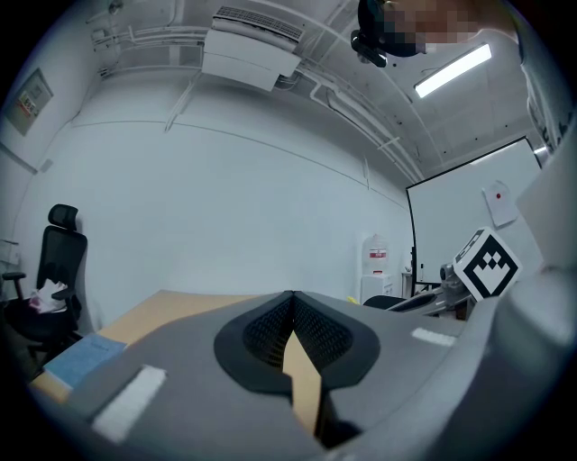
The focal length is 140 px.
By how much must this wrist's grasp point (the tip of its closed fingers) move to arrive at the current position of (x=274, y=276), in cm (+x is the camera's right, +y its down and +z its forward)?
(-12.0, 32.1, 89.9)

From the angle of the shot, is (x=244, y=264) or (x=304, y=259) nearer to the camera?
(x=244, y=264)

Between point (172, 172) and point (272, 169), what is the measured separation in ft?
2.620

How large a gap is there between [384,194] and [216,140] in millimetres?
2475

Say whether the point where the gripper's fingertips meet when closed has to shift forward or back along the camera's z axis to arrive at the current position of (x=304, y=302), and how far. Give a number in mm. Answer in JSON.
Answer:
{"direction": "back", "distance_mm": 18}

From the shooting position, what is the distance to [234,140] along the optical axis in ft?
3.317

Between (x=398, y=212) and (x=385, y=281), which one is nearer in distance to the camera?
(x=385, y=281)

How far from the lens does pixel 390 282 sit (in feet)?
4.144

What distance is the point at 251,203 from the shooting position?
39.82 inches

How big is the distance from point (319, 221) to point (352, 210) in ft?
1.786

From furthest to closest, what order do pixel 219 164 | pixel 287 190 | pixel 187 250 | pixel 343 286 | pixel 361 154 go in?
pixel 361 154
pixel 343 286
pixel 287 190
pixel 219 164
pixel 187 250

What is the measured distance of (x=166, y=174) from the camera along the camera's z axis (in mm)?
743

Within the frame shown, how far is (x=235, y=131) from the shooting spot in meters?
1.023

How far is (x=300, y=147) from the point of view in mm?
1321

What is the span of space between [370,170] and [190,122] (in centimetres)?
244.3

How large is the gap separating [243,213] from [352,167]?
157.9 cm

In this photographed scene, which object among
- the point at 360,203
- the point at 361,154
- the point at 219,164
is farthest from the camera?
the point at 361,154

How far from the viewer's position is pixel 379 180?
1.999 m

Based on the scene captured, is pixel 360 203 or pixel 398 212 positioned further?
pixel 398 212

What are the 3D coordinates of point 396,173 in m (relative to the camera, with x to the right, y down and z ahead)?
(2.458, -1.269, 2.518)

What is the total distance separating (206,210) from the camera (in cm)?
85.5

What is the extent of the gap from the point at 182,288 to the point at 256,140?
4.334 ft

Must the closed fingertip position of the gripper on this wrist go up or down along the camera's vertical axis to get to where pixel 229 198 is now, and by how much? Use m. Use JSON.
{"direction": "up", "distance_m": 0.274}

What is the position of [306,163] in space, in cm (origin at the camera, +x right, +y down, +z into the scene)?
(18.5, -67.4, 131.8)

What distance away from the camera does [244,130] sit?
3.489 ft

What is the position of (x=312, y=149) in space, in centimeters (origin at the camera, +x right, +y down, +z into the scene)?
(26.3, -89.8, 139.3)

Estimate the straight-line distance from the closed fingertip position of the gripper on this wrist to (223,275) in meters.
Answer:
0.911
